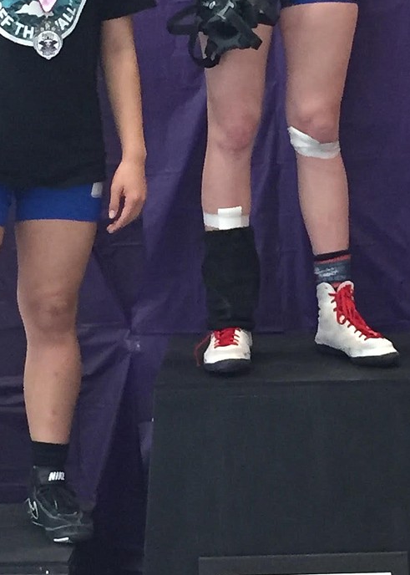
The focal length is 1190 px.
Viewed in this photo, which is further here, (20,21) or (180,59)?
(180,59)

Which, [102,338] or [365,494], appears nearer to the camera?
[365,494]

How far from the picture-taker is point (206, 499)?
2076mm

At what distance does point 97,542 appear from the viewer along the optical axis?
2.37 metres

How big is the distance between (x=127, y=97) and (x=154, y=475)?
67 centimetres

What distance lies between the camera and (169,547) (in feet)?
6.79

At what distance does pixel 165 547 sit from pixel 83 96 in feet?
2.59

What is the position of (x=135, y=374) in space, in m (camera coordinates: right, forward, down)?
(-0.15, 2.62, 0.19)

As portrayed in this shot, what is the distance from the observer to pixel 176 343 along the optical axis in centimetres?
251

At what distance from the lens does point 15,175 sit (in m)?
2.06

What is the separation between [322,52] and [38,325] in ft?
2.37

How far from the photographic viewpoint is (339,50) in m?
2.18

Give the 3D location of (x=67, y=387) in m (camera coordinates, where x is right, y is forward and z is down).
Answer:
(-0.25, 2.21, 0.18)

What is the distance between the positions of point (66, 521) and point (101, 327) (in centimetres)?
55

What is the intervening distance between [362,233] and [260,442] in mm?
663

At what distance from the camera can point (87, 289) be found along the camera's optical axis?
2.61 meters

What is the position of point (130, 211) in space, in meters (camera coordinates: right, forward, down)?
(-0.13, 2.14, -0.14)

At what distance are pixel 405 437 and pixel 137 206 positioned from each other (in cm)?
63

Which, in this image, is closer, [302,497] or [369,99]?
[302,497]

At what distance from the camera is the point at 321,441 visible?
6.78 ft

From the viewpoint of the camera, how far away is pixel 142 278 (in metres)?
2.60
